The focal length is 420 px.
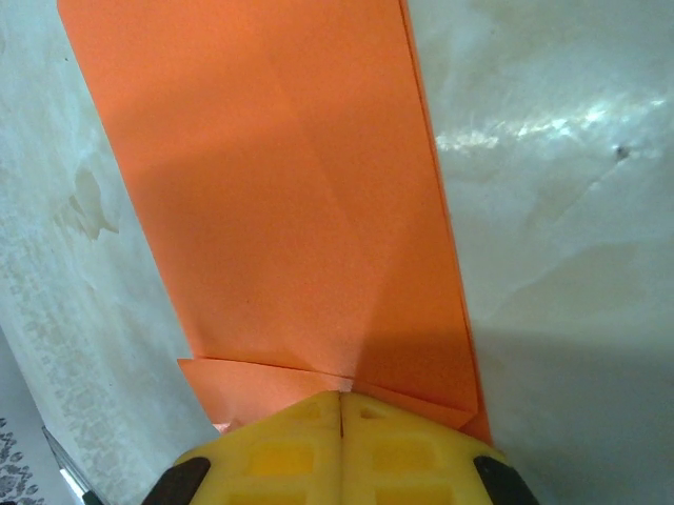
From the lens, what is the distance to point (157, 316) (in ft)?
0.503

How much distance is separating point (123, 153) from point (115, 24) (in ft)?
0.115

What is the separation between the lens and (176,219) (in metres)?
0.115

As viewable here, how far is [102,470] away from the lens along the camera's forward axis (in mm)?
372

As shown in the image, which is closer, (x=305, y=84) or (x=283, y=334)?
(x=305, y=84)

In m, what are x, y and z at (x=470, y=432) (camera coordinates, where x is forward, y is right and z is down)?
(0.072, 0.023, 0.031)

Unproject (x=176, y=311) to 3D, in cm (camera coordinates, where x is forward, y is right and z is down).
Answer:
(13.6, -5.3, 1.8)

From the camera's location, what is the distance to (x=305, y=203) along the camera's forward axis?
79mm

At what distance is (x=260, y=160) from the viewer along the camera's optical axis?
0.084 metres

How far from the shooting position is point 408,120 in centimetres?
6.0

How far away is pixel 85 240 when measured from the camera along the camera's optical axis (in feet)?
0.594

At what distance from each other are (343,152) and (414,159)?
13 millimetres

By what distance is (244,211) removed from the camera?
93 mm

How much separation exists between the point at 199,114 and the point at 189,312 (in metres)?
0.065

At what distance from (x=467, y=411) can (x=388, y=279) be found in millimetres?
27

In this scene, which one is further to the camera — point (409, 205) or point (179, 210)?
point (179, 210)

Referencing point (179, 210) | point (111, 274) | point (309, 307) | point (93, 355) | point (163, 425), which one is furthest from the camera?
point (93, 355)

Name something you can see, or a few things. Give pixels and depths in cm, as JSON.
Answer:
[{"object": "paper", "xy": [295, 189], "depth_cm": 8.0}]
